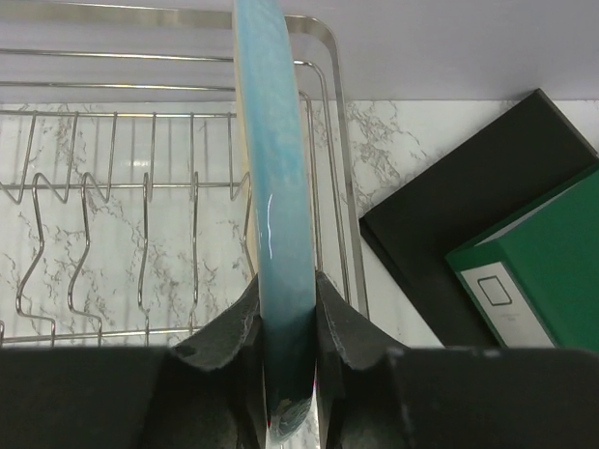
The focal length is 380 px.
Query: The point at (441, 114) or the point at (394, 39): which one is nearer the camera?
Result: point at (394, 39)
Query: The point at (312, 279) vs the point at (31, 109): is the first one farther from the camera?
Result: No
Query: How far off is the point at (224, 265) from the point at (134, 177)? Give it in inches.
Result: 4
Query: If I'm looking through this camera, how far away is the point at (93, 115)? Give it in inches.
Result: 13
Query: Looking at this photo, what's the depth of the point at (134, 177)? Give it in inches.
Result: 12
